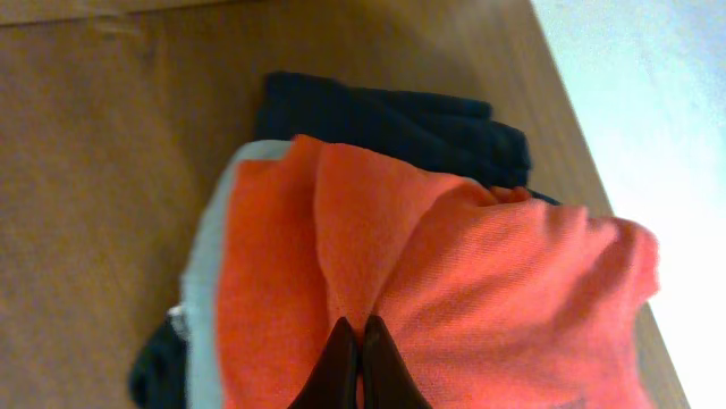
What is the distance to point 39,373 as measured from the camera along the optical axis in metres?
0.164

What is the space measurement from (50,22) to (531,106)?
401 mm

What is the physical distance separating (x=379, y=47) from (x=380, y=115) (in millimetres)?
85

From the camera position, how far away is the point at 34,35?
18.3 centimetres

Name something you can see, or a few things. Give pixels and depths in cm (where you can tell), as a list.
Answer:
- dark garment (386, 114): 24.9 cm
- T-shirt (454, 284)

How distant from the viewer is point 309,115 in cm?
23.1

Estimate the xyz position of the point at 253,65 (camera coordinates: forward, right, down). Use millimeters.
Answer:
(240, -72, -91)

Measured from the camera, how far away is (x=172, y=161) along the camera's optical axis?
0.675ft

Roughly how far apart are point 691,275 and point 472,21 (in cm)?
37.5

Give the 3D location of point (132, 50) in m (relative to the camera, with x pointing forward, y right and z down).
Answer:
(0.204, -0.130, -0.087)

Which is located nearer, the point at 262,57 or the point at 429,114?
the point at 262,57

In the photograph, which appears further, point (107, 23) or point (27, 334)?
point (107, 23)

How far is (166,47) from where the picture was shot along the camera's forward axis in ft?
0.702

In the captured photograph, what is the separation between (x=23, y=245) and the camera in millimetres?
168

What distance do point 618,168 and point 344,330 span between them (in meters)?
0.464

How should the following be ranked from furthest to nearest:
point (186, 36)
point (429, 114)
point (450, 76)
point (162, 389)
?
point (450, 76)
point (429, 114)
point (186, 36)
point (162, 389)

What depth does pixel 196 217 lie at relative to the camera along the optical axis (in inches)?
8.17

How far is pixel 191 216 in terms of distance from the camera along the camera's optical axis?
20.6 centimetres
